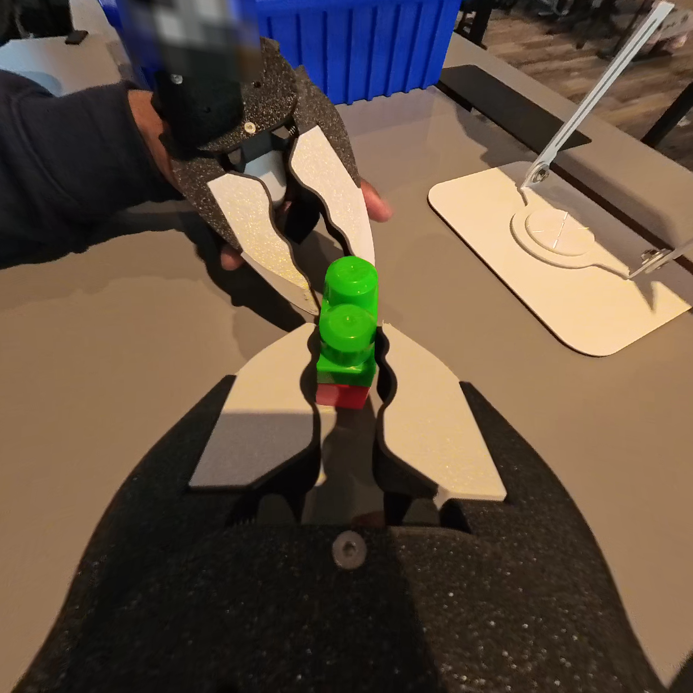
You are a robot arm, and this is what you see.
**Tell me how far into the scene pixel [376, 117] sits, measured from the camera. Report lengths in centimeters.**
Looks like 38.1 centimeters.

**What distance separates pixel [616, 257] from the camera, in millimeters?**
Pixel [616, 257] sits about 267 millimeters away.

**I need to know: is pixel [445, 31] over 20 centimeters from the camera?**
Yep.

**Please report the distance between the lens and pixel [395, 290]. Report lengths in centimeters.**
Roughly 24.3 centimeters.

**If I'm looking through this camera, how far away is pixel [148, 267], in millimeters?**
Pixel [148, 267] sits about 238 millimeters away.

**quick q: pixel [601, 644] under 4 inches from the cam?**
Yep.

